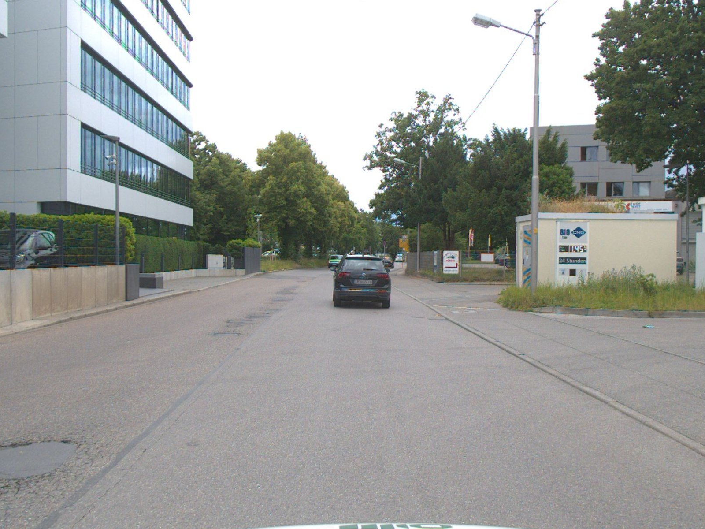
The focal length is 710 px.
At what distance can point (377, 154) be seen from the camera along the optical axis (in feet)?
202

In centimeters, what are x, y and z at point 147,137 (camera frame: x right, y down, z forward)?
(-1240, -734, 4313)

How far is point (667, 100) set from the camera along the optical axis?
2801 centimetres

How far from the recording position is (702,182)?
30353 mm

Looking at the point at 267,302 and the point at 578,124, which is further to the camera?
the point at 578,124

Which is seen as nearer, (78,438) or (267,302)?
(78,438)

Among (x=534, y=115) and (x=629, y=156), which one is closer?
(x=534, y=115)

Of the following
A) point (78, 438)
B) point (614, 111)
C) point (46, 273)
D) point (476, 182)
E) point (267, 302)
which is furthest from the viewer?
point (476, 182)

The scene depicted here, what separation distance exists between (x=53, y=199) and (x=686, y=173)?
2740 centimetres

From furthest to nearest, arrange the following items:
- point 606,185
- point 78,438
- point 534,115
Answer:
point 606,185 > point 534,115 > point 78,438

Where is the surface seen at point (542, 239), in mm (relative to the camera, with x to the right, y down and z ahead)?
(6484, -828, 24226)

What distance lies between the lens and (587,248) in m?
22.3

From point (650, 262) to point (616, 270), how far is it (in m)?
5.14

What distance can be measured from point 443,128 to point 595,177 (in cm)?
1465

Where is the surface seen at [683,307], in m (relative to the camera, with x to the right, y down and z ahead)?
(8.48, 1.05, 18.15)

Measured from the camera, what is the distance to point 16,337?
12846mm

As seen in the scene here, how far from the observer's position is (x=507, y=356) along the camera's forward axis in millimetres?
11960

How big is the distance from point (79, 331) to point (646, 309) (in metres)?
13.5

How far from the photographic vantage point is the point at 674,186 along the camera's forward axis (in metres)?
31.1

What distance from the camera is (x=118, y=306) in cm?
1982

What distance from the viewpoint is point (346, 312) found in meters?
20.5

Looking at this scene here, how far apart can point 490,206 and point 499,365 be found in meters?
32.3

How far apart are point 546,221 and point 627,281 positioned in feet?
16.3
